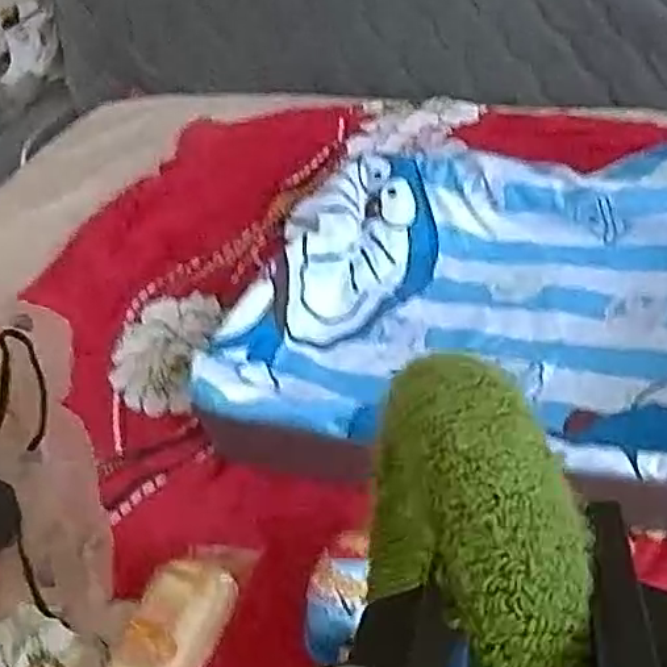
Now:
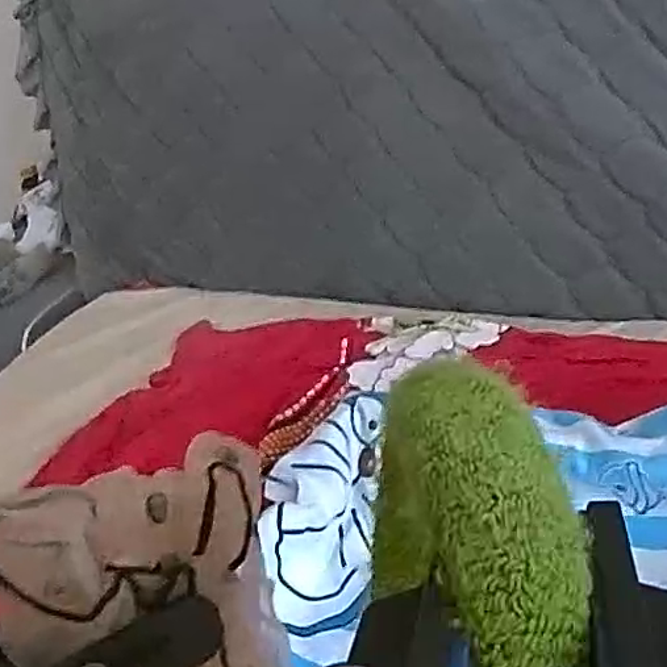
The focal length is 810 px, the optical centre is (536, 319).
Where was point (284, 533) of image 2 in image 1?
[308, 258]
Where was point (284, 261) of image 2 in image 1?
[276, 63]
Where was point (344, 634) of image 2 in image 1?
[358, 345]
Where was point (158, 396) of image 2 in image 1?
[169, 178]
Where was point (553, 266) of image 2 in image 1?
[524, 60]
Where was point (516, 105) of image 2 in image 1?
out of view
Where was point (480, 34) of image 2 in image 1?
out of view
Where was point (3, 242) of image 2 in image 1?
out of view
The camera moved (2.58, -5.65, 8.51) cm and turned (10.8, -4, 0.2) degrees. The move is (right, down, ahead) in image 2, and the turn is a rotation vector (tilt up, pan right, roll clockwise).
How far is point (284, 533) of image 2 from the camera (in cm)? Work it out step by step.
Match in image 1: (308, 258)
Lens distortion: too large to triangulate
Depth by eye: about 39.4 cm
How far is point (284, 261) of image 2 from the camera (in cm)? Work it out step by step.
Match in image 1: (276, 63)
Lens distortion: too large to triangulate
Depth by eye: about 73.8 cm
